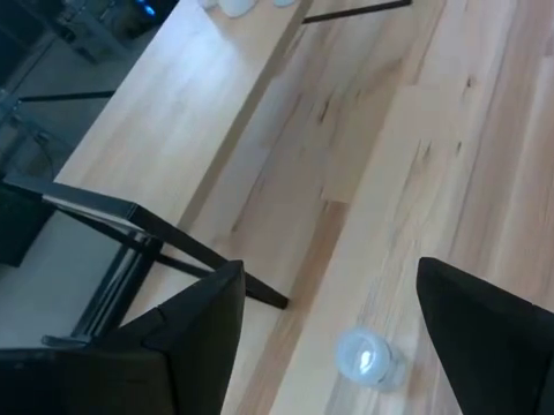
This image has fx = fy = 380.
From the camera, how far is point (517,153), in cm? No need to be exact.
30cm
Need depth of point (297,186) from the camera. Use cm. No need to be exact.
41cm
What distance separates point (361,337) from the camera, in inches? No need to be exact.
9in
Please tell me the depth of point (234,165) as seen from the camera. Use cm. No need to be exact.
48cm
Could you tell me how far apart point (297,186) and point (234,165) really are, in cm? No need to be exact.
11cm
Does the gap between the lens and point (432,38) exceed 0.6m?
no
